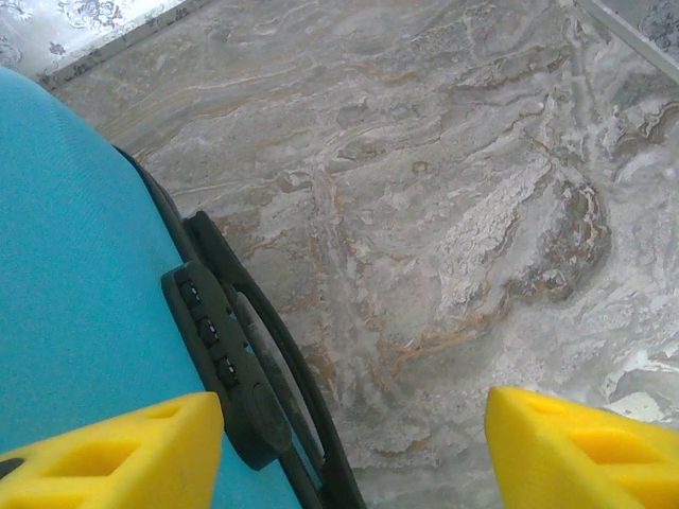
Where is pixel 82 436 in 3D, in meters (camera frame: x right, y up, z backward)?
(-0.045, -0.031, -0.070)

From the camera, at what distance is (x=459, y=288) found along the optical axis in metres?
0.314

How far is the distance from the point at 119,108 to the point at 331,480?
0.361m

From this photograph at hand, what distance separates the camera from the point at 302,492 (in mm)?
179

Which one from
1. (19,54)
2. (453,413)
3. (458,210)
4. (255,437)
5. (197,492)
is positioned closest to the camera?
(197,492)

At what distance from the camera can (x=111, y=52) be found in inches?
15.74

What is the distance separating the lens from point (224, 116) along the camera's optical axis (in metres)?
0.371

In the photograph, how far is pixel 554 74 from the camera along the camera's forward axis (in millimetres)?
370

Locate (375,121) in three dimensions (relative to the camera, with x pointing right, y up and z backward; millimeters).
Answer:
(26, 117, -363)

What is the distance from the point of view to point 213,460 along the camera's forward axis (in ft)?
0.288

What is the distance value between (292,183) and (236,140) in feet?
0.221

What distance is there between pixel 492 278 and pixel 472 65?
0.657 ft

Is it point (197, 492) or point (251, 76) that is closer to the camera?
point (197, 492)

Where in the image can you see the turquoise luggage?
[64, 265]

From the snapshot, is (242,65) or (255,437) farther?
(242,65)

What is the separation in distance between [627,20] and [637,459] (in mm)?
464

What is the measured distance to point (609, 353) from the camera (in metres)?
0.295

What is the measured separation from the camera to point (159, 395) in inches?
5.47
